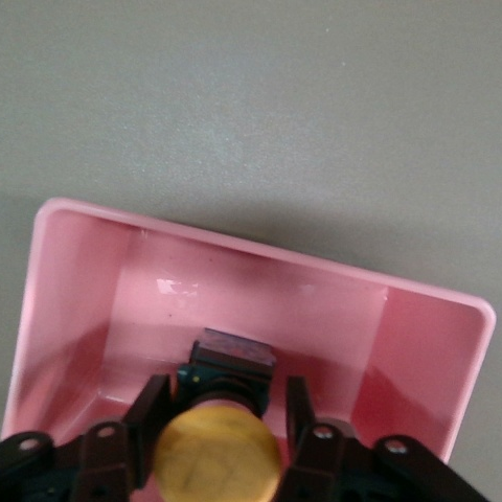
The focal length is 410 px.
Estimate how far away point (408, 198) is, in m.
0.190
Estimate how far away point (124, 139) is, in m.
0.182
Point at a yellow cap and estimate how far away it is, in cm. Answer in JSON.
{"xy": [217, 452], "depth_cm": 11.6}
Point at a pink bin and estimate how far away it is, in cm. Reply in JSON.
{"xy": [126, 287], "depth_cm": 19.0}
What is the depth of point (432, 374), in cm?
14.8
